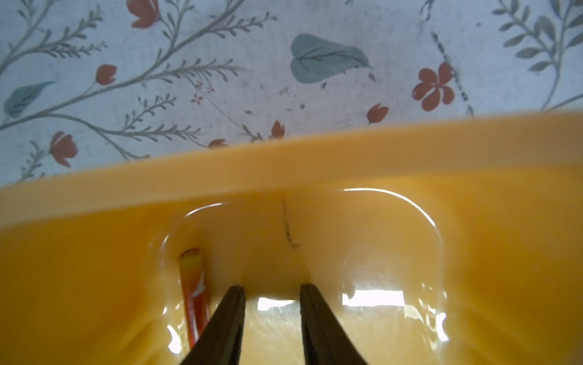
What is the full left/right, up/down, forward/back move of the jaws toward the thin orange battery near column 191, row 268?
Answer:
left by 4.0 cm; up by 1.2 cm; forward by 0.5 cm
